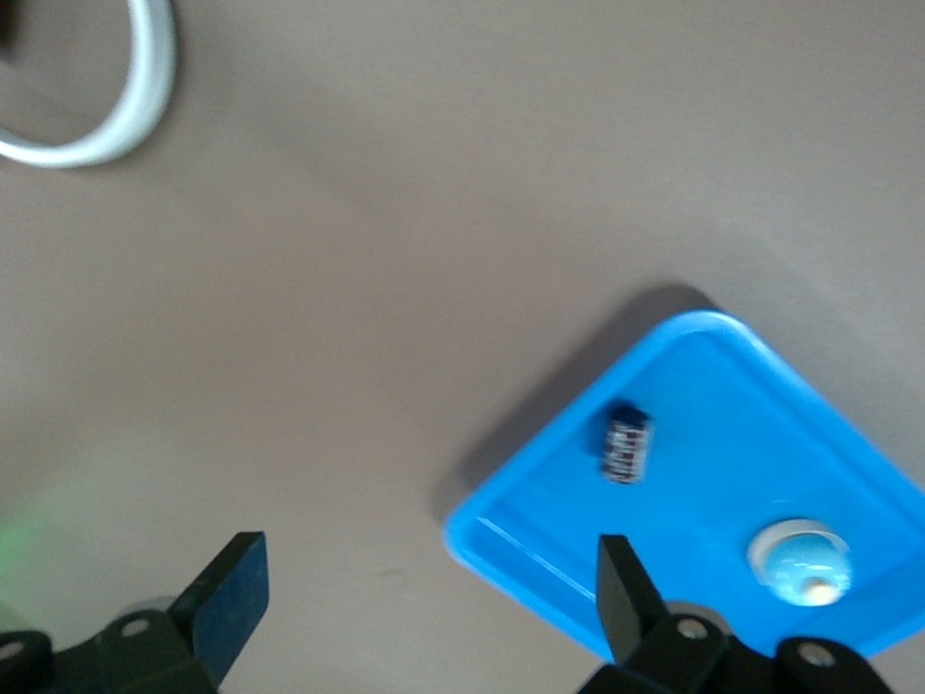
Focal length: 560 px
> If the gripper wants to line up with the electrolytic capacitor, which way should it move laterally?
right
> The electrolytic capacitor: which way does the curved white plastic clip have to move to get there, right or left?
right
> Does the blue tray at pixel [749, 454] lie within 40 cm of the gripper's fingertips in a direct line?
yes
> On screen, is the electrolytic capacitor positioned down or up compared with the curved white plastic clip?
down
